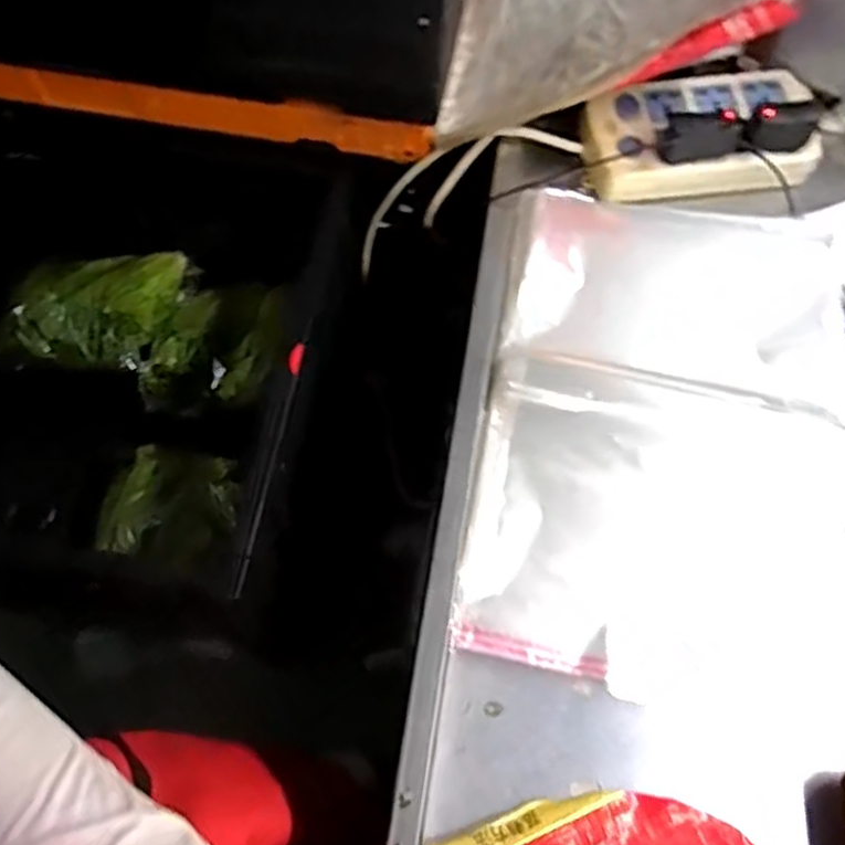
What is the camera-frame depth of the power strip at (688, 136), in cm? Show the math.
Opposite edges: (581, 154), (822, 131)
True size parallel to the image plane ≈ 19.9 cm
Apparent size = √((822 - 581)² + (154 - 131)²) = 242 px
Focal length ≈ 790 px
Distance = focal length · true size / apparent size = 790 · 19.9 / 242 = 65.0 cm
